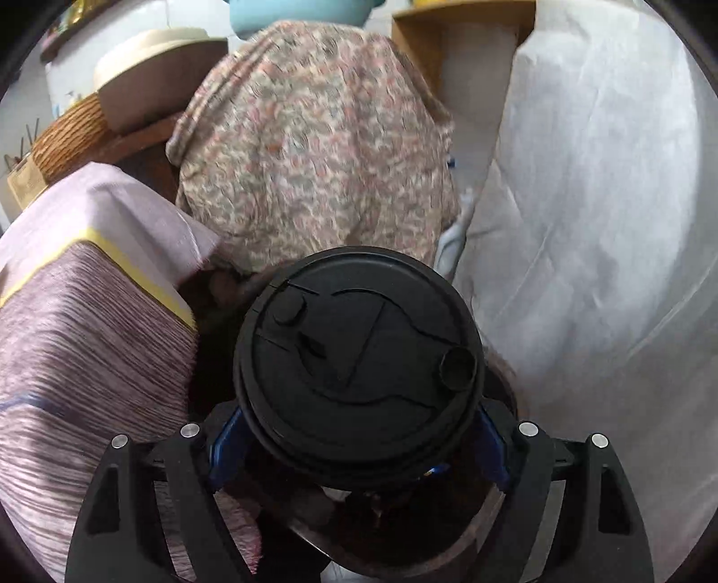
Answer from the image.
Looking at pixel (514, 320) and pixel (323, 182), the camera sits closer to pixel (514, 320).
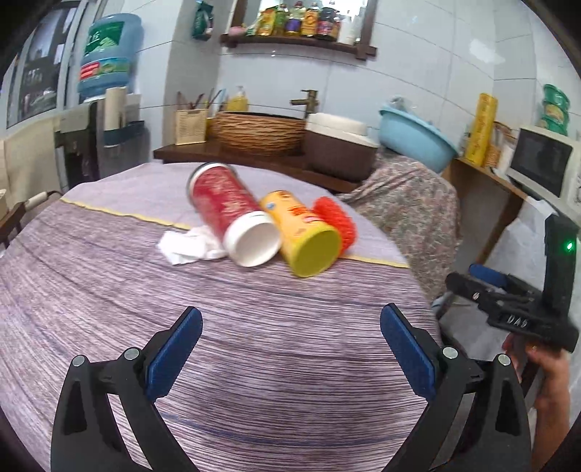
Looking at pixel (182, 335) and pixel (381, 240), the camera sits closer to pixel (182, 335).
